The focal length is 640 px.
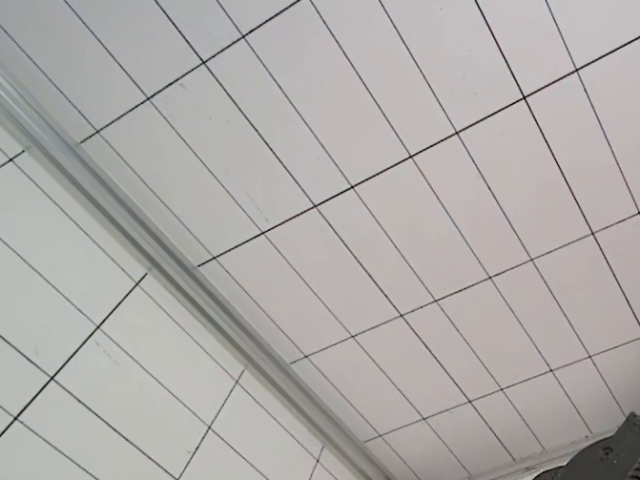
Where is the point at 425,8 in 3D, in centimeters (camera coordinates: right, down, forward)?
(10.2, -20.1, 64.1)

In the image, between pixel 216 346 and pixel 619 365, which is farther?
pixel 216 346

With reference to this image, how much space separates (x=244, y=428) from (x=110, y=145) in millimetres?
335

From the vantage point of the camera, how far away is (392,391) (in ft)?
2.977

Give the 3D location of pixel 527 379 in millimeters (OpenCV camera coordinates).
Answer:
(269, 172, 827)

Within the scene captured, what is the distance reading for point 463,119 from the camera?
68.0 cm

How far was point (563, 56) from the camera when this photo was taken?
2.016 feet

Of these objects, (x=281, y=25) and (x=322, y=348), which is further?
(x=322, y=348)

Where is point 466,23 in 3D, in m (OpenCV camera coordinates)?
(0.139, -0.191, 0.633)

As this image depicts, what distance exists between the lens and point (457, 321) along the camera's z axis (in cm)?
81.2

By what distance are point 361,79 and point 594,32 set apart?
233 mm

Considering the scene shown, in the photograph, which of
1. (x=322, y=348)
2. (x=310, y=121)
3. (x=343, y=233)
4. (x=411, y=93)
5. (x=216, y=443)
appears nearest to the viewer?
(x=411, y=93)

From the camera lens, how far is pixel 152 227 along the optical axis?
876 millimetres

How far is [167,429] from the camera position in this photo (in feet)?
2.674

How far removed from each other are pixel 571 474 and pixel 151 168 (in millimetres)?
665

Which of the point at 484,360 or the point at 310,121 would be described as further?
the point at 484,360

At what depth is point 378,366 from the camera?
0.892 meters

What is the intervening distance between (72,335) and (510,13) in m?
0.537

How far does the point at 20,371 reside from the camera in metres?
0.741

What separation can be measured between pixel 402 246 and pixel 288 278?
152mm

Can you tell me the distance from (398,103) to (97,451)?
447 mm

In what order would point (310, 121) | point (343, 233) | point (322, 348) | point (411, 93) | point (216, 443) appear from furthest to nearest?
point (322, 348) → point (216, 443) → point (343, 233) → point (310, 121) → point (411, 93)

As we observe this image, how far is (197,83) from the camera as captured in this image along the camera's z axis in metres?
0.762
